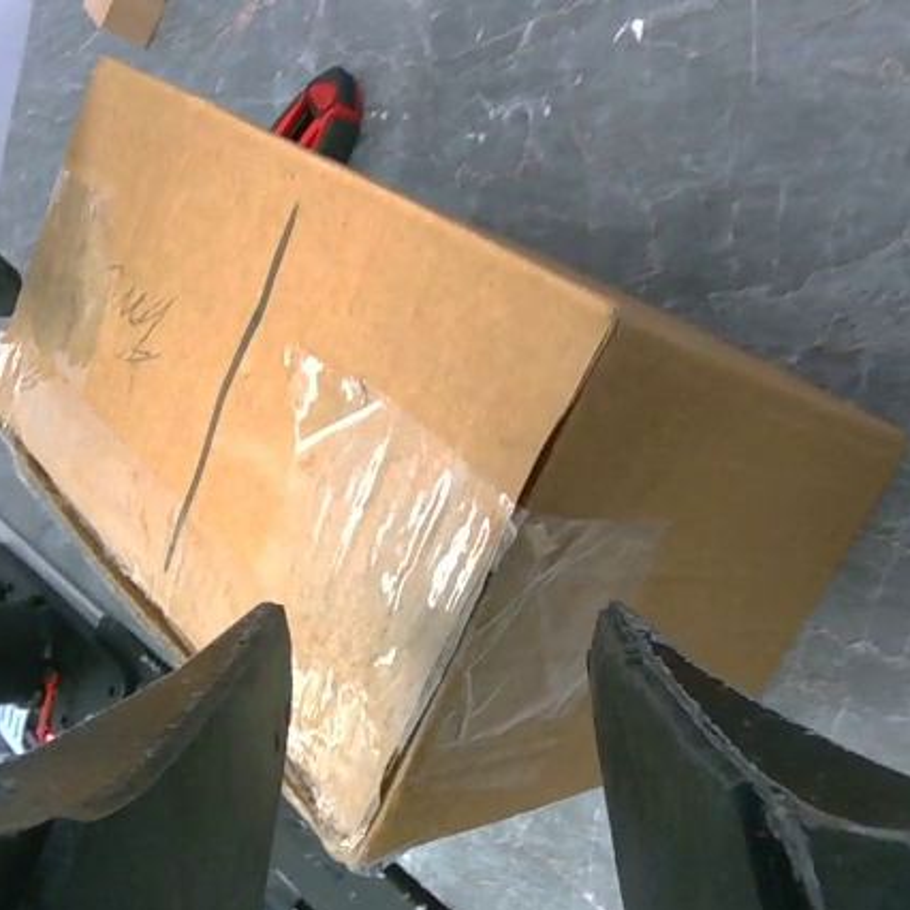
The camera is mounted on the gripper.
1. Is the gripper currently to the right of the box seen at (338,415), so that it must move left? (yes/no)
Yes.
